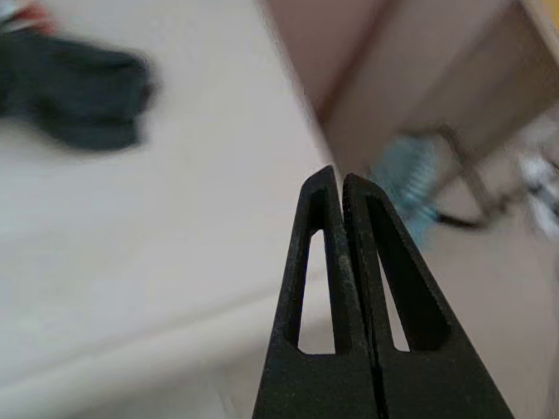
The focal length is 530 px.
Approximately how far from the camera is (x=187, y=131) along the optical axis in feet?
1.422

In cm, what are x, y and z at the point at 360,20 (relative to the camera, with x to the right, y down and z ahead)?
(12.8, -29.8, 83.2)

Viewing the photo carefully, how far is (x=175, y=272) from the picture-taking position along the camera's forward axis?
390 mm

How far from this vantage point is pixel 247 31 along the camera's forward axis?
0.481m

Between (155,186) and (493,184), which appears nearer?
(155,186)

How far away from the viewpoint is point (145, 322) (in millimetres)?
373

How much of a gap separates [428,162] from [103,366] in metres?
1.051

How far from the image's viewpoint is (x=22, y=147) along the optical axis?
40.3 centimetres

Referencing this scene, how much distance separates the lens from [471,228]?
1396 millimetres

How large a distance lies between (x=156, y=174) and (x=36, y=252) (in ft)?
0.329

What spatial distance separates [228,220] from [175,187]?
49 mm

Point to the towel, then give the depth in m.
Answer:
(23, 80), 0.390 m

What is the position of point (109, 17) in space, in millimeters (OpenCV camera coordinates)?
(-145, -164, 460)

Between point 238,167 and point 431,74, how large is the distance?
489mm

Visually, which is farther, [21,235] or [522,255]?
[522,255]

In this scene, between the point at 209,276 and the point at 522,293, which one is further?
the point at 522,293

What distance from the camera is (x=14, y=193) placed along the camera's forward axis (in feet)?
1.278

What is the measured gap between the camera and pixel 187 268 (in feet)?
1.286
